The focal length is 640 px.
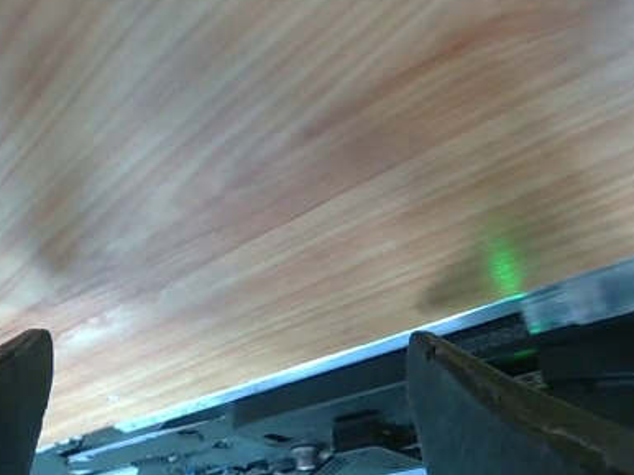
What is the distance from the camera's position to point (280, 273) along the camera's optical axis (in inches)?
5.50

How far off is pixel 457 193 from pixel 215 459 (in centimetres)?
19.3

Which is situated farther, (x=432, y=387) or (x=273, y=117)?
(x=432, y=387)

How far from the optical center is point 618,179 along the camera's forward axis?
0.117 metres

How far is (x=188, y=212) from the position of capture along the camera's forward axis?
4.71 inches

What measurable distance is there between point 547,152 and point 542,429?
0.146ft

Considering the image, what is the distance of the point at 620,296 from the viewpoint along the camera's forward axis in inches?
5.80

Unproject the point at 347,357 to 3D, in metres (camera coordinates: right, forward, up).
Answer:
(0.008, 0.181, -0.034)

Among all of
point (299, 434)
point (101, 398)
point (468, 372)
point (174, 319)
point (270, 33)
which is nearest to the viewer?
point (270, 33)

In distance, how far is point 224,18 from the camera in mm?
84

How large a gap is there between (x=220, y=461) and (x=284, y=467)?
28 millimetres

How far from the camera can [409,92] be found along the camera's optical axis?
9.7 centimetres

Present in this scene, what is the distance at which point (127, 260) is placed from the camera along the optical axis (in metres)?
0.133

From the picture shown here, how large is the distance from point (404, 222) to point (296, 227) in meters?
0.021

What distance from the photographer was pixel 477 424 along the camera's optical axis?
111mm

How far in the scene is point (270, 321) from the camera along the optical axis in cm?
16.0

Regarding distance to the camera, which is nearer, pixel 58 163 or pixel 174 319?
pixel 58 163

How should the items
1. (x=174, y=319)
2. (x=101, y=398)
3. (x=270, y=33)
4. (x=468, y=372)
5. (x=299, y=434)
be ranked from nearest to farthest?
(x=270, y=33), (x=468, y=372), (x=174, y=319), (x=101, y=398), (x=299, y=434)

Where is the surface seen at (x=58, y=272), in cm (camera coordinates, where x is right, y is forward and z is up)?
(-5.7, 13.6, -0.8)

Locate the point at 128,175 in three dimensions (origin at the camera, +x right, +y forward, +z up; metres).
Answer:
(-0.033, 0.109, 0.011)

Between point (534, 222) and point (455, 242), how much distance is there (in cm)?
1.5

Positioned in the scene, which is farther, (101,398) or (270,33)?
(101,398)

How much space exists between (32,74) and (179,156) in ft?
0.088
